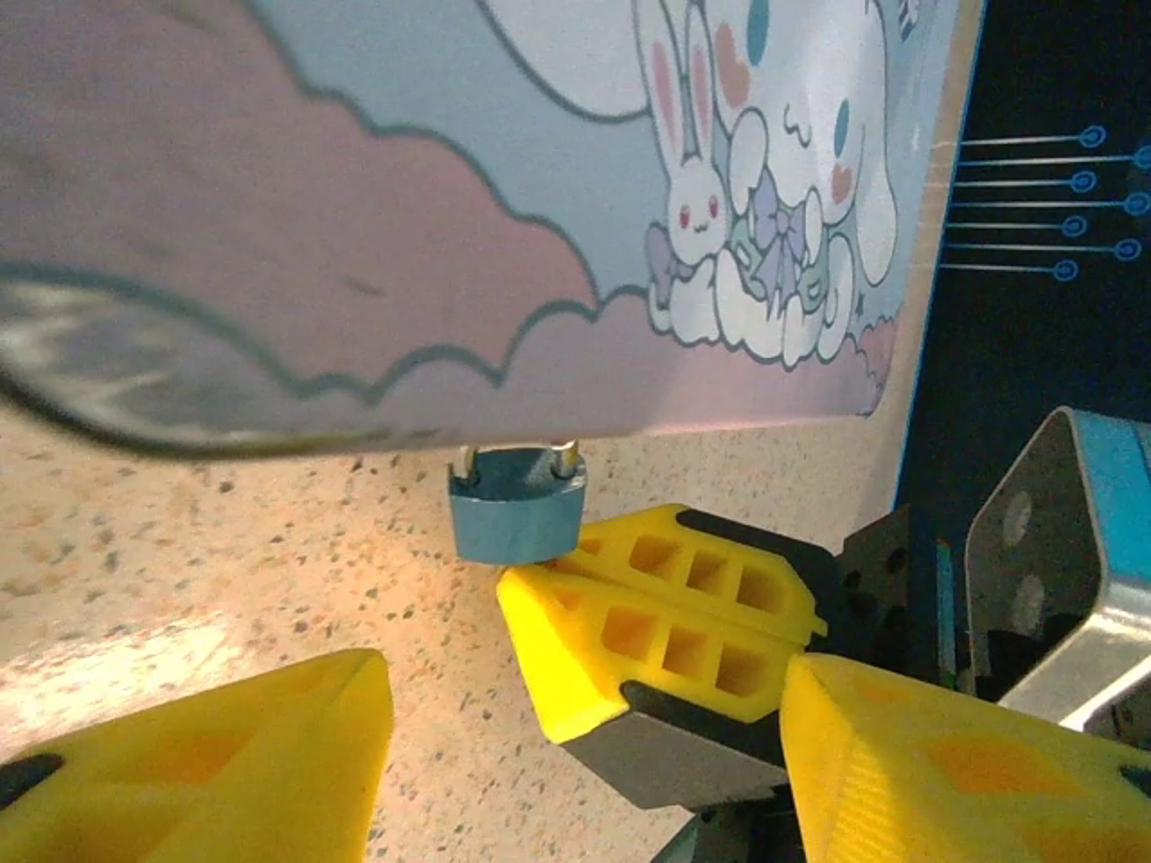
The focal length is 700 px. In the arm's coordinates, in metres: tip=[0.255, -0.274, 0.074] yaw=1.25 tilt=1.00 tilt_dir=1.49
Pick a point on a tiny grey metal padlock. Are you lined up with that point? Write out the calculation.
Tiny grey metal padlock: at (517, 498)
Spot straight below the gripper: (295, 565)
Gap right in the image ≈ 0.022 m
Gap up in the image ≈ 0.015 m
Image right, in the arm's axes = (cos(yaw), sin(yaw)) = (cos(1.25), sin(1.25)) = (0.315, 0.949)
Image up, in the arm's axes = (-sin(yaw), cos(yaw)) = (-0.949, 0.315)
Move = gap right × image right + gap up × image up = 0.022 × (0.315, 0.949) + 0.015 × (-0.949, 0.315) = (-0.007, 0.026) m
New position = tip + move = (0.255, -0.274) + (-0.007, 0.026) = (0.248, -0.248) m
Length of the move = √((-0.007)² + 0.026²) = 0.027 m
Lined up (within 0.02 m)? 0.027 ≥ 0.02, so no
